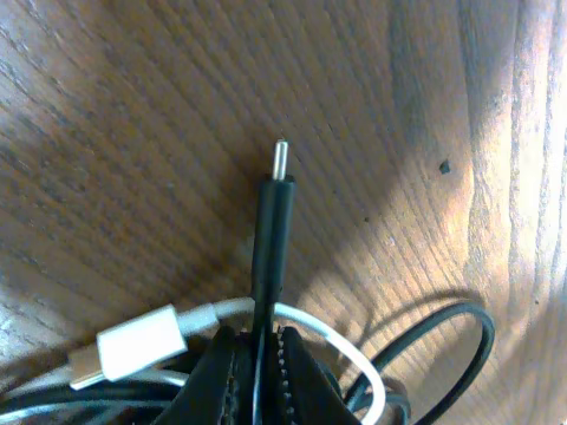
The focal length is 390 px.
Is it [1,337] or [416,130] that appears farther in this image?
[416,130]

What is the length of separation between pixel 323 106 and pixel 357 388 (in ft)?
0.343

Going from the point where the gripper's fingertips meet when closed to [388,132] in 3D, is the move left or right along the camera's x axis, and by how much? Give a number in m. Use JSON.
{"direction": "right", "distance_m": 0.032}

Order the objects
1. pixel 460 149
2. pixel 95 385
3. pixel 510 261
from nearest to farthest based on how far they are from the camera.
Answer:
pixel 95 385, pixel 460 149, pixel 510 261

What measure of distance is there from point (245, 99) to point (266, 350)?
5.4 cm

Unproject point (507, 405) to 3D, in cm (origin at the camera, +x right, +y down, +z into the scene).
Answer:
(15.5, 13.4, 27.4)

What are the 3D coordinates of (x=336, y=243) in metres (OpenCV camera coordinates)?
(0.014, 0.008, 0.103)

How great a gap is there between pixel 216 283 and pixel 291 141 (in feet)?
0.122

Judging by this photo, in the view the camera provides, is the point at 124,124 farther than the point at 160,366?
No

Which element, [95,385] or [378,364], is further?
[378,364]

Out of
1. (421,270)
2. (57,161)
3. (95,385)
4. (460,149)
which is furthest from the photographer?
(421,270)

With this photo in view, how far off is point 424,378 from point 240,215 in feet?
0.467

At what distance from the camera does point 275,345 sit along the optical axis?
86 millimetres

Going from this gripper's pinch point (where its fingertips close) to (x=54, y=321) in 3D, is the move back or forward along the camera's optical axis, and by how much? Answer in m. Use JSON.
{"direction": "back", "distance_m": 0.021}

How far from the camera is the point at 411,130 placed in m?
0.096

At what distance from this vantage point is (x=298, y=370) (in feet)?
0.232

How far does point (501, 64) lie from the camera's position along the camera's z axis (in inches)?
3.91

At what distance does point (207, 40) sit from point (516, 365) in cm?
26.1

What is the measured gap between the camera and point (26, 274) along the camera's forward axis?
66 millimetres

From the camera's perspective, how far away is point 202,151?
7.2 centimetres

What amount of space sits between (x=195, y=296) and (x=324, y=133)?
0.047m

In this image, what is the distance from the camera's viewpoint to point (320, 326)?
10.6 cm

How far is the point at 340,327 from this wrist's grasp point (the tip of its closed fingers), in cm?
3.9

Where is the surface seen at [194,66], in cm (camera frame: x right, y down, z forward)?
(-1.5, -2.4, 6.3)

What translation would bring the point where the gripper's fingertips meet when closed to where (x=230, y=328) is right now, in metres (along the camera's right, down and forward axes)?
(-0.005, -0.007, -0.006)

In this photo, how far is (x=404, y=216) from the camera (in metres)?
0.111

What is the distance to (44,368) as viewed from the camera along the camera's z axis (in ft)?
0.255
